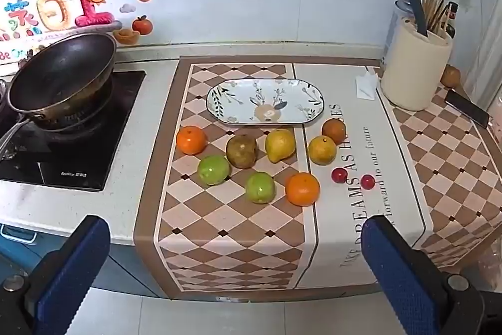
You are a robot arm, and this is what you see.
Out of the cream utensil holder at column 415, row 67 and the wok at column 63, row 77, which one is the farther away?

the wok

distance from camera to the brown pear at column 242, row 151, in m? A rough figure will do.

approximately 0.59 meters

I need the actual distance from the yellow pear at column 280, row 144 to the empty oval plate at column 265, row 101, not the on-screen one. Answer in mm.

approximately 176 millimeters

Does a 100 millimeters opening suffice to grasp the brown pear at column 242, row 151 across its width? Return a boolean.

true

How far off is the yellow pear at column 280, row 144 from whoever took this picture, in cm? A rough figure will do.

approximately 59 centimeters

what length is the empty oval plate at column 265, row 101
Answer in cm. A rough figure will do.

approximately 29 centimeters

